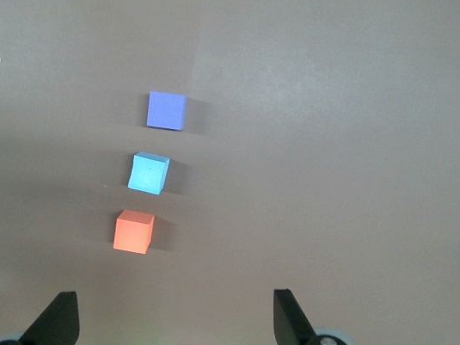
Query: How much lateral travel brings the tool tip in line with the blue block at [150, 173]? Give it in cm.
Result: Maybe 7.2 cm to the left.
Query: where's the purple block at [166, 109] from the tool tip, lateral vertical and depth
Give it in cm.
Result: Move the gripper 4.0 cm to the left, 12.4 cm up and 42.8 cm forward.
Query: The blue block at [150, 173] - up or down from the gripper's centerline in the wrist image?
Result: Up.
